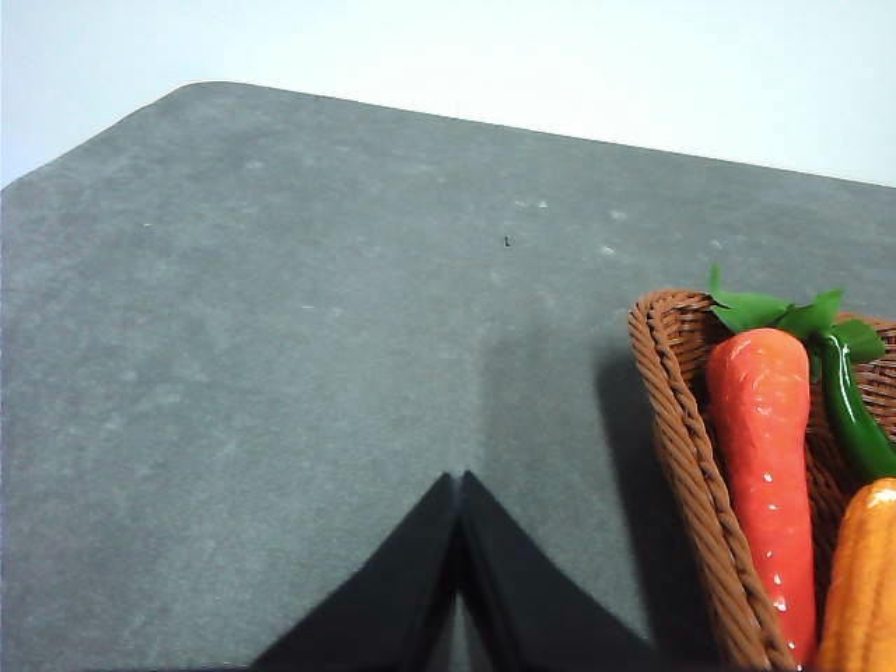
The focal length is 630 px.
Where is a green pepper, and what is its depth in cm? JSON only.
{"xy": [870, 451], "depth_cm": 27.8}
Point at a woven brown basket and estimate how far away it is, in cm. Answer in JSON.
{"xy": [674, 328], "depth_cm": 30.3}
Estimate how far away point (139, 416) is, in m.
0.29
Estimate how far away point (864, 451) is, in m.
0.28
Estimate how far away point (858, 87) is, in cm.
68.2
